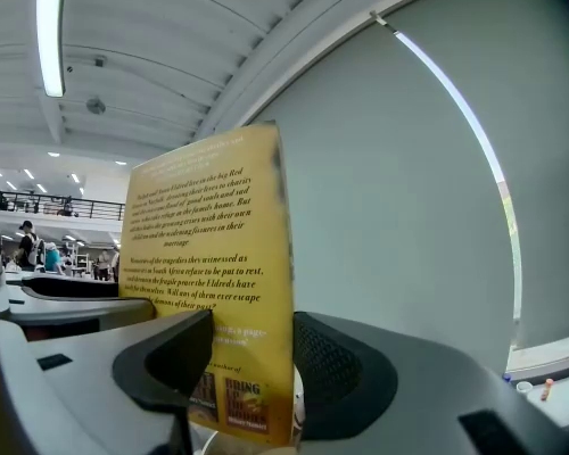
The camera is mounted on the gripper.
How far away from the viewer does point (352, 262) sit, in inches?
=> Around 35.0 inches.
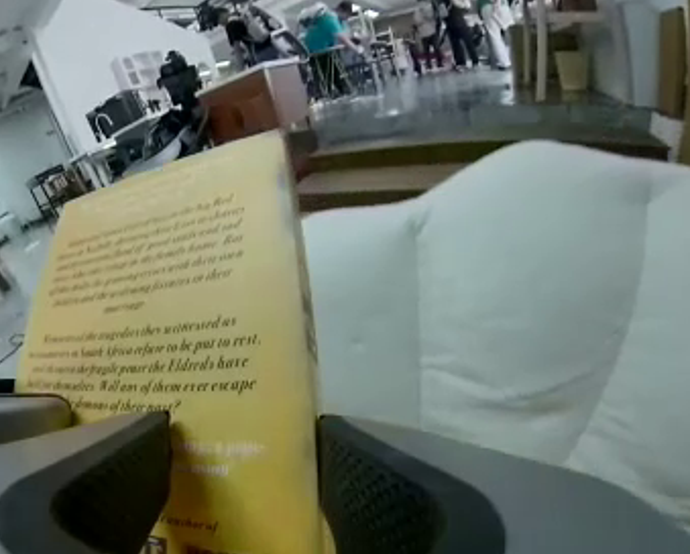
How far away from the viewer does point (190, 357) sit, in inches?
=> Around 4.2 inches.
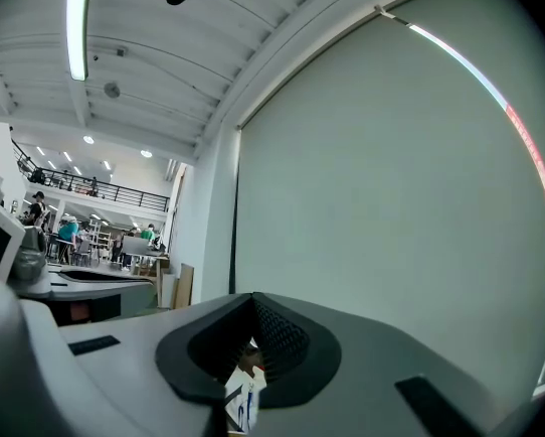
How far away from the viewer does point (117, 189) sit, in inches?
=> Around 180.9 inches.
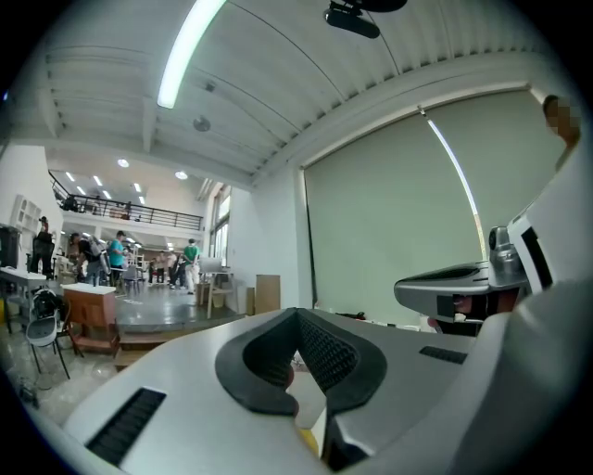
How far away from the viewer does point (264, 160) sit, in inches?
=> Around 88.5 inches.
